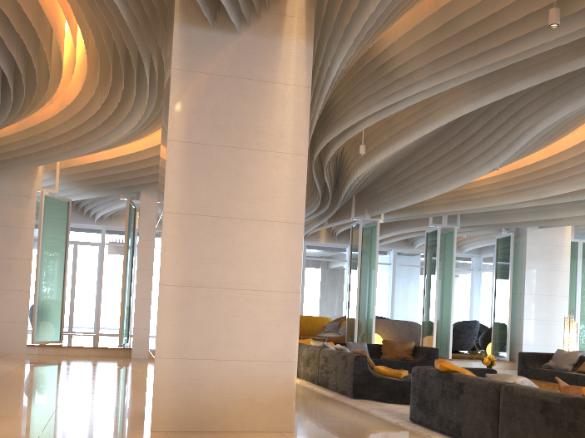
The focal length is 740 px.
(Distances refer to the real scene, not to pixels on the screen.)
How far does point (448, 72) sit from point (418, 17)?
2.12 ft

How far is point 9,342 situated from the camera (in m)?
15.2

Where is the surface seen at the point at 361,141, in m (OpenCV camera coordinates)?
(1.11, -1.23, 11.90)

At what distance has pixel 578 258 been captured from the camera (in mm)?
18691

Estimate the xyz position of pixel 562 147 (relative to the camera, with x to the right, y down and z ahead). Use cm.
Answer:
(436, -115, 1184)

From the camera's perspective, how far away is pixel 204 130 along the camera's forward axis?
6.60 meters

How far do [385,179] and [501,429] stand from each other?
32.9 ft

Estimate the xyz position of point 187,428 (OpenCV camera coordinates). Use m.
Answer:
(-0.90, 1.80, 6.25)

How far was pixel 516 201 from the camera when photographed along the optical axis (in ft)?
47.4

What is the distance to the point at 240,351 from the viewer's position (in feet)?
21.1

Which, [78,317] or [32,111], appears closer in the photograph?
[32,111]

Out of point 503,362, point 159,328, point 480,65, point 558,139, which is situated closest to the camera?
point 159,328

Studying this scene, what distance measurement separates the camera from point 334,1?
682cm

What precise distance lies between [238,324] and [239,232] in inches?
32.0

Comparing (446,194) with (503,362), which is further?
(503,362)

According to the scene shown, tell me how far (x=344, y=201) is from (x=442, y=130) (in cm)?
454

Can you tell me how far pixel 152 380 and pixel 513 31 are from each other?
4408 millimetres

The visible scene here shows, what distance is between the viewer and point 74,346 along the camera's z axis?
51.1 ft

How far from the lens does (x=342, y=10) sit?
688cm

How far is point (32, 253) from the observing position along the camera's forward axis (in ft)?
51.1

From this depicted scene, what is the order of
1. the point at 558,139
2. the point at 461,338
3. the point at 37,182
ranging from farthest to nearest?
the point at 461,338, the point at 37,182, the point at 558,139

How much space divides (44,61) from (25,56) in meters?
1.46
